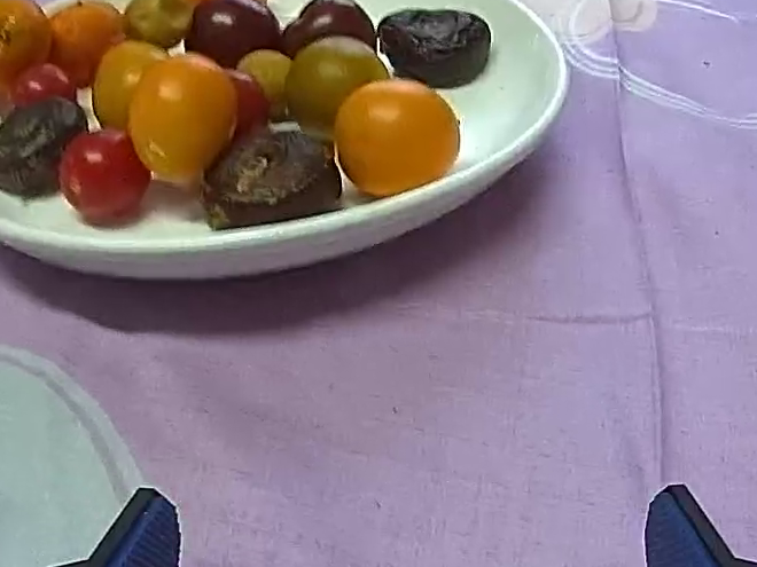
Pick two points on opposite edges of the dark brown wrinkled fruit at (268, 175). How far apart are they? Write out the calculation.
Physical size ≈ 4.0 cm
Edges: (201, 189), (335, 162)
Size in the image = sqrt((335 - 201)^2 + (189 - 162)^2) = 137 px
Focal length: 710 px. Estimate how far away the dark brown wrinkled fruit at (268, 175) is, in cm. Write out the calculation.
Distance = focal length * physical size / size in the image = 710 * 4.0 / 137 = 20.7 cm
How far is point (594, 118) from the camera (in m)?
0.278
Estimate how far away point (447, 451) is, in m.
0.171
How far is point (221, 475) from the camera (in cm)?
16.4
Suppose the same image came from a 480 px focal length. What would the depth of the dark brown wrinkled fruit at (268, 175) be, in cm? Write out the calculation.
Distance = focal length * physical size / size in the image = 480 * 4.0 / 137 = 14.0 cm
